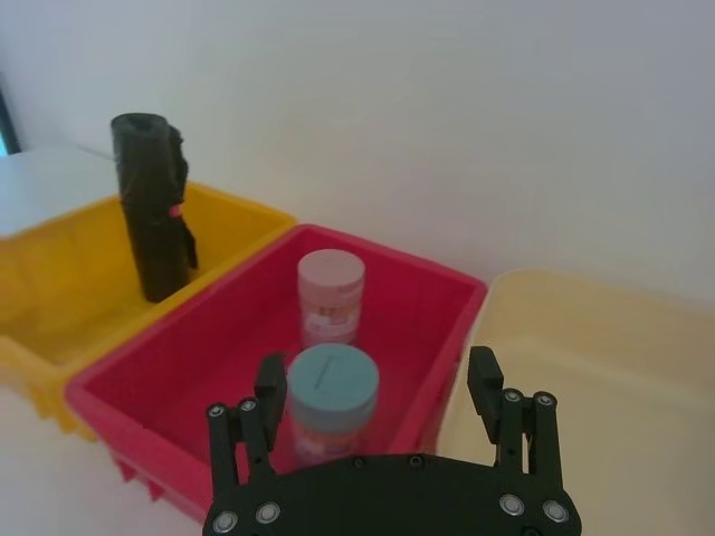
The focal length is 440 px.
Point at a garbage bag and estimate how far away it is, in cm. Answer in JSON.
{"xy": [151, 211], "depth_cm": 34.9}
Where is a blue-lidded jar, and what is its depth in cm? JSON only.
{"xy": [327, 402], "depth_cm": 22.4}
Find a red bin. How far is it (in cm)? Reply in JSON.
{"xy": [211, 335], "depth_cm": 32.3}
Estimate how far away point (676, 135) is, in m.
0.329
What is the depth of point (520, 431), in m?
0.138
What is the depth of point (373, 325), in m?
0.396
